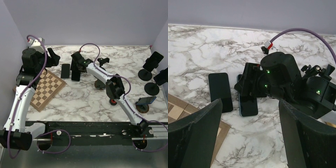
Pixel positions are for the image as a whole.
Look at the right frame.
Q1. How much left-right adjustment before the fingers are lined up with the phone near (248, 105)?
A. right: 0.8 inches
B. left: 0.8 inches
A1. B

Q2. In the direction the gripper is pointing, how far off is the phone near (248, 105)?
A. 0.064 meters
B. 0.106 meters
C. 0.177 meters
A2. C

